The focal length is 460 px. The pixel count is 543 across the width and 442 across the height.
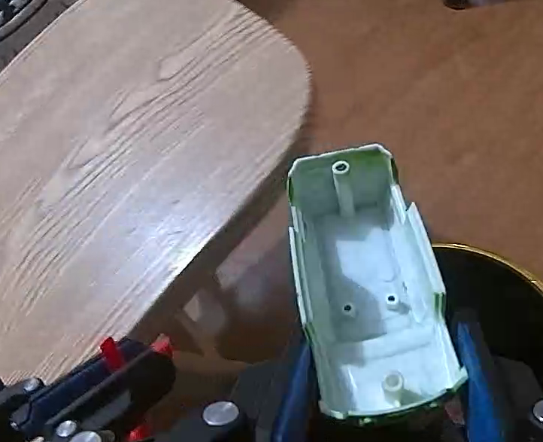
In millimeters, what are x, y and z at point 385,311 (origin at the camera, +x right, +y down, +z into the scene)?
(28, 22, 111)

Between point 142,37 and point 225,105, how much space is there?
0.543 feet

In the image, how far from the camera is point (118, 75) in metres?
0.351

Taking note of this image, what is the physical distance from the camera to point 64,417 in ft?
0.422

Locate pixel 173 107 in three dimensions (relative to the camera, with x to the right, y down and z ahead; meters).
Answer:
(-0.066, -0.072, 0.289)

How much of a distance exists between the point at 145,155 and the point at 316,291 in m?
0.187

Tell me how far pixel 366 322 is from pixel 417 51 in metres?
0.864

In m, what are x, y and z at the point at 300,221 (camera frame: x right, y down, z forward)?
(0.008, 0.000, 0.133)

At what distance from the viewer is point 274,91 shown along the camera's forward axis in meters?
0.255

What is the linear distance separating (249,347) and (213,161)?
48.2 cm

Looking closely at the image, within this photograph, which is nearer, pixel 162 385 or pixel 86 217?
pixel 162 385

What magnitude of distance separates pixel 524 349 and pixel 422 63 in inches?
25.43

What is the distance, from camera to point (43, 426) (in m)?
0.138

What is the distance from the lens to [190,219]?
229 mm

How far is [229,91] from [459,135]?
552 mm

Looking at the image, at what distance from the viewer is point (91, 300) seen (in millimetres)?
234

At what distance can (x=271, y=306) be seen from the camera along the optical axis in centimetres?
69.5

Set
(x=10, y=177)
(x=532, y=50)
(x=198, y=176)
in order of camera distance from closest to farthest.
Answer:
(x=198, y=176) → (x=10, y=177) → (x=532, y=50)

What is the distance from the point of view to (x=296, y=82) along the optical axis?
0.252 m

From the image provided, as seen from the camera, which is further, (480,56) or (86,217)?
(480,56)

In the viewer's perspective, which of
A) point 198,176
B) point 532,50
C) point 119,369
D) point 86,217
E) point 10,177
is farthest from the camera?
point 532,50

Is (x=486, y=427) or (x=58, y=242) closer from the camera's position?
(x=486, y=427)

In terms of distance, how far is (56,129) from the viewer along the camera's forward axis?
0.353 metres
